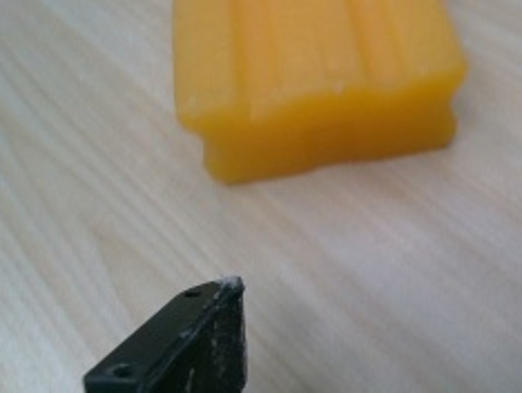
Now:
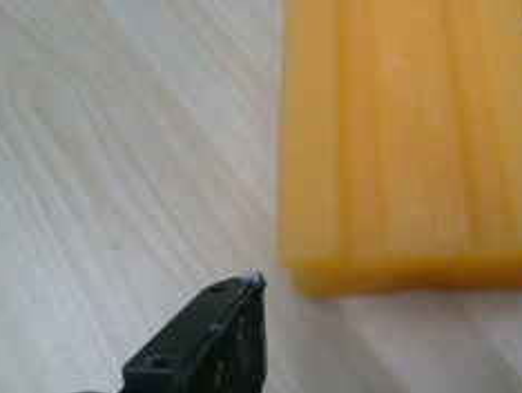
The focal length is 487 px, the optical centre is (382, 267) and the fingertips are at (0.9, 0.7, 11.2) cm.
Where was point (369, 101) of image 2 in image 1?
out of view
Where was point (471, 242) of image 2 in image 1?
[362, 73]
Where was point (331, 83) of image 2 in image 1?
out of view
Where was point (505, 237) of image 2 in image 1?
[394, 67]
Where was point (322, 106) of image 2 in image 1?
out of view
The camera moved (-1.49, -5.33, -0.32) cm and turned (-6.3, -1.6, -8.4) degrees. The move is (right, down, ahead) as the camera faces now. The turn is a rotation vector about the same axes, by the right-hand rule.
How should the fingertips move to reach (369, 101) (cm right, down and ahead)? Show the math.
In image 1: out of view, so can't triangulate
Depth ≈ 13.0 cm
Right of the camera = (x - centre x) * depth / focal length = (369 - 382) * 13.0 / 487 = -0.3 cm
Down from the camera = (y - centre y) * depth / focal length = (101 - 267) * 13.0 / 487 = -4.4 cm
From the fingertips = (right, down, depth) - fingertips = (-0.3, -4.4, 13.0) - (0.9, 0.7, 11.2) = (-1.2, -5.1, 1.8) cm
Would closing now pinch that exact spot? no
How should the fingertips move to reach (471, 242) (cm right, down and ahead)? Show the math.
In image 1: (362, 73)
Lens distortion: small
Corrected for the turn = (362, 73) rotated by (6.3, 1.6, 8.4) degrees = (409, 8)
Parallax in y = 8 - 242 = -234 px
Pixels from centre = 8 - 267 = -259 px
Depth = (focal length * move down - pixels from centre * move ahead) / parallax = (487 * (-5.33) - (-259) * (-0.32)) / (-234) = (-2595.71 - 82.88) / (-234) = -2678.59 / (-234) = 11.4 cm
Right of the camera = (x - centre x) * depth / focal length = (471 - 382) * 11.4 / 487 = 2.1 cm
Down from the camera = (y - centre y) * depth / focal length = (242 - 267) * 11.4 / 487 = -0.6 cm
From the fingertips = (right, down, depth) - fingertips = (2.1, -0.6, 11.4) - (0.9, 0.7, 11.2) = (1.2, -1.3, 0.2) cm
Would closing now pinch that exact spot? maybe
